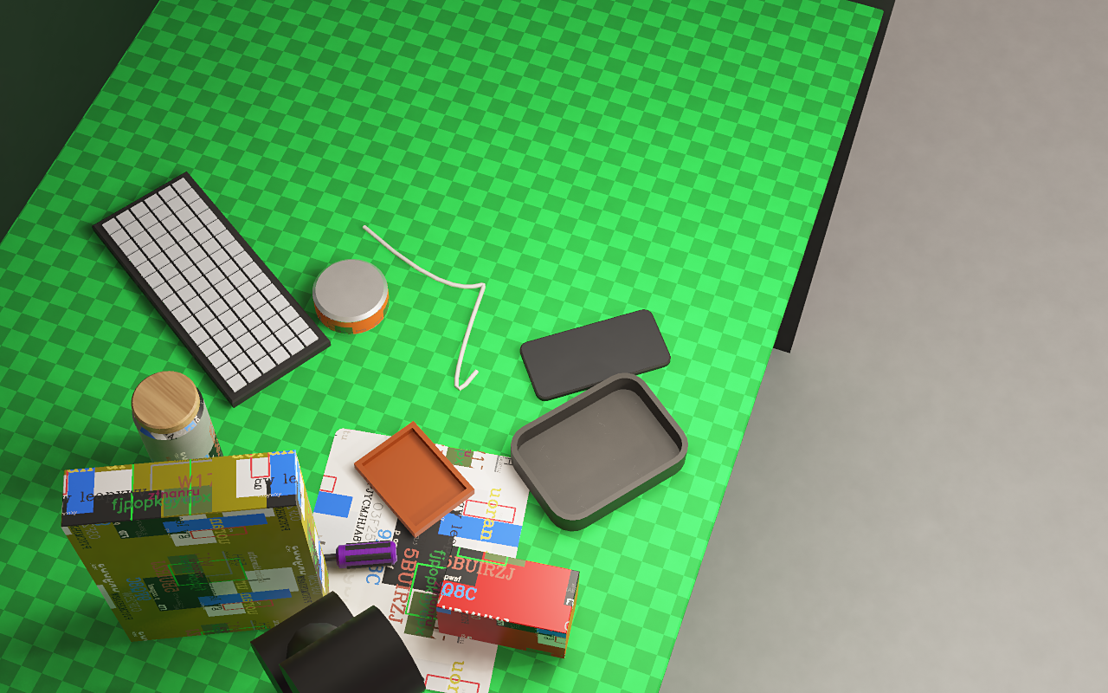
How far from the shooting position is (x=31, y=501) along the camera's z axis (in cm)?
166.2

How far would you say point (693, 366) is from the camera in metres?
1.763

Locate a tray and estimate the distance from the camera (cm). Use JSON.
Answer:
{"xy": [598, 451], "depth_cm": 170.2}

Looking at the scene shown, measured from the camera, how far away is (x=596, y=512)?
1.642 m

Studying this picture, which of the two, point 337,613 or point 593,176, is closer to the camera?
point 337,613

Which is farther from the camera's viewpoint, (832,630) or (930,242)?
(930,242)

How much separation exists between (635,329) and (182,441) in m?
0.524

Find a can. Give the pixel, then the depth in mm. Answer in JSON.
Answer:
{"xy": [351, 296], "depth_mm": 1760}

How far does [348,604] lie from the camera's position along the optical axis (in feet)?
5.282

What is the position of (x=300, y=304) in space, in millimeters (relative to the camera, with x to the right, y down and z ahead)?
(-291, -48, 1795)

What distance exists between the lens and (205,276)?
1.794 metres

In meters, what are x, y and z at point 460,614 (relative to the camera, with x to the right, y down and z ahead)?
(-0.092, 0.264, 1.538)

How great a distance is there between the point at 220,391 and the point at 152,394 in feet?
0.577

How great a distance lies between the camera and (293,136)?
6.292 ft

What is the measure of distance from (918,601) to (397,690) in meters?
1.545

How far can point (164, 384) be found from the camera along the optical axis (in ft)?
5.131

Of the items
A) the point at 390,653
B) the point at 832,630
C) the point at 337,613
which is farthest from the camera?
the point at 832,630

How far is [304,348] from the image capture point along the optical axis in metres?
1.749

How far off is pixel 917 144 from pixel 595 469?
5.248ft
